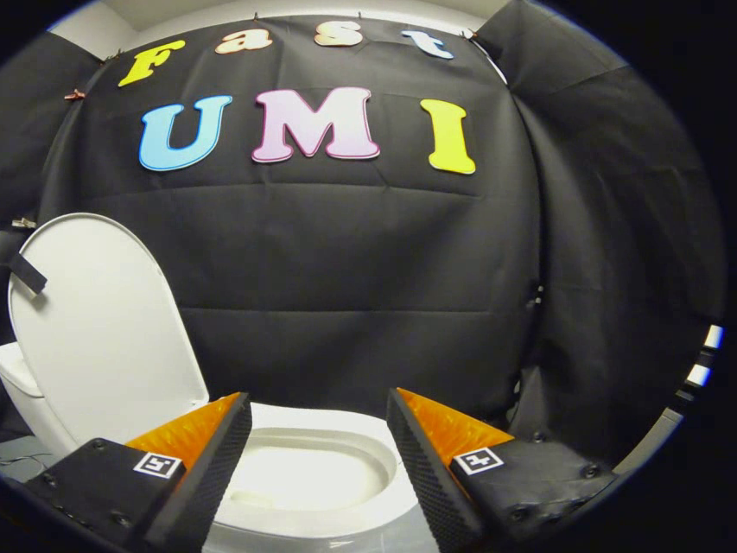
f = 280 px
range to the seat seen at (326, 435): 46.0 cm
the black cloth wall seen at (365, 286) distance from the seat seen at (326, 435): 44.5 cm
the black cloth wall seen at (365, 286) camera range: 76.4 cm
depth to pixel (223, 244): 68.2 cm
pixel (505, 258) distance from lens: 83.8 cm
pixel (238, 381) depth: 70.4 cm
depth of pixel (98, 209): 57.5 cm
